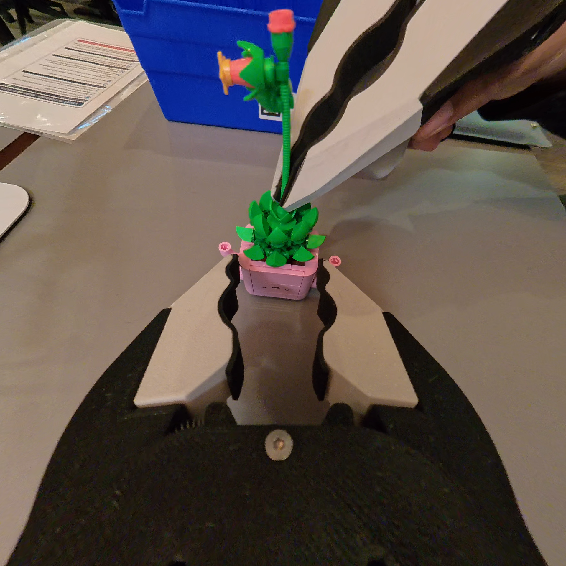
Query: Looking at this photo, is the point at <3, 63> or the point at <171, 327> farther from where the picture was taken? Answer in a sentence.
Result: The point at <3, 63> is deeper.
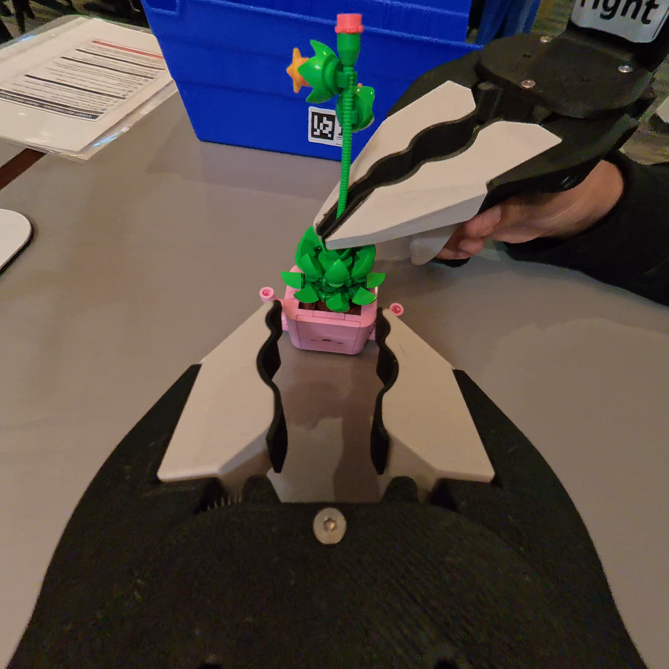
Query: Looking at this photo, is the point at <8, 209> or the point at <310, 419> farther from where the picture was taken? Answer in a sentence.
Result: The point at <8, 209> is deeper.
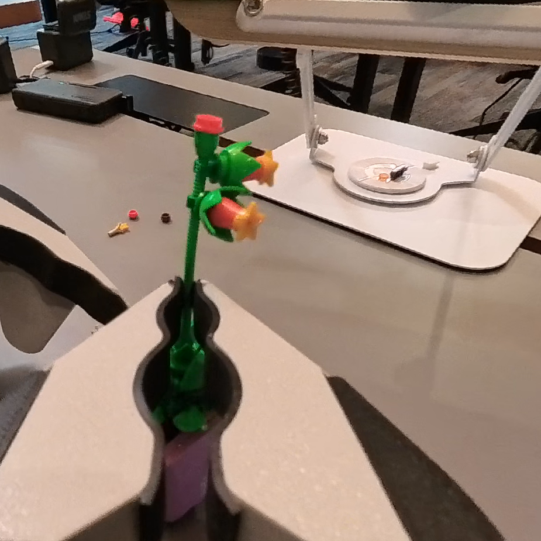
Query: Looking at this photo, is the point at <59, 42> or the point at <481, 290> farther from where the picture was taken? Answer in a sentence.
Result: The point at <59, 42> is deeper.
